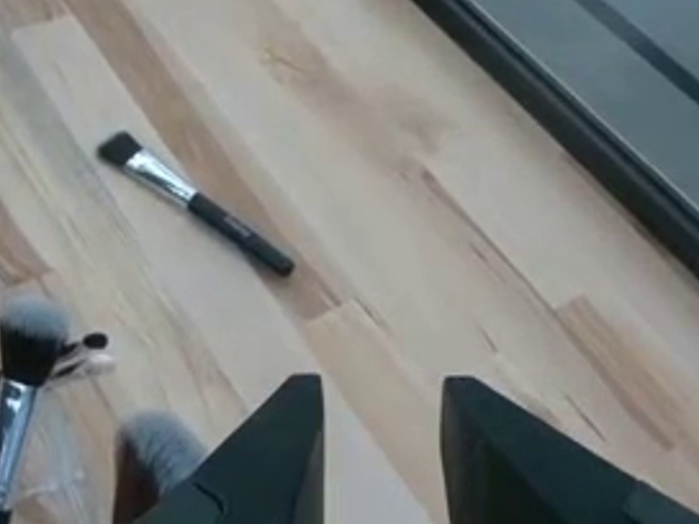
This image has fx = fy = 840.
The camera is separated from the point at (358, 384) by 39.6 centimetres.
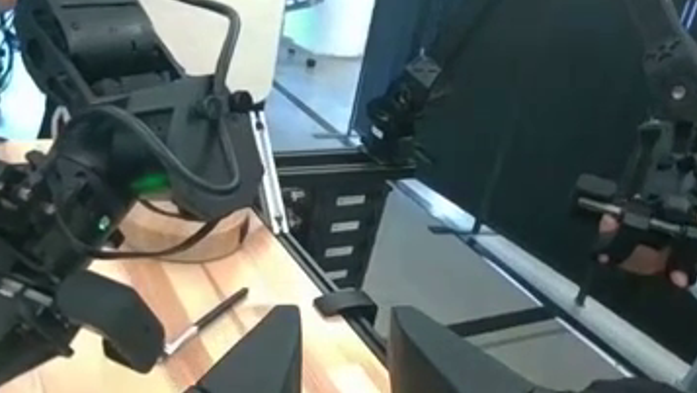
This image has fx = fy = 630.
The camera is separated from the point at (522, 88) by 253.2 centimetres.
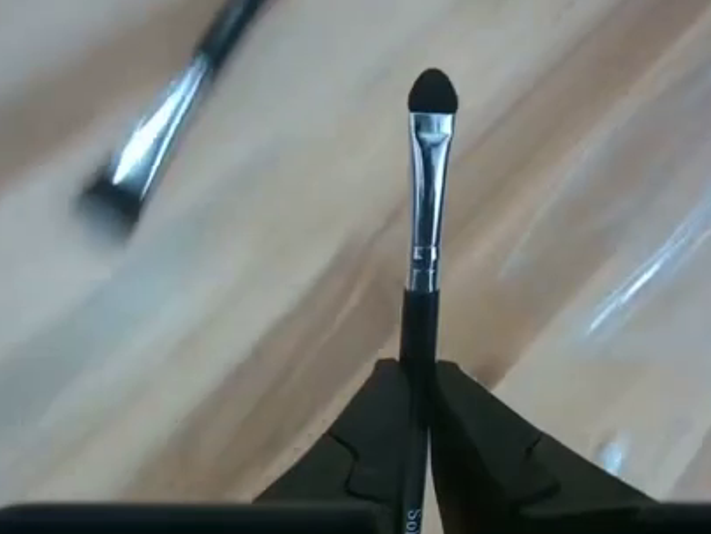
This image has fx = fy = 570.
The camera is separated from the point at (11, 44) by 21.5 centimetres.
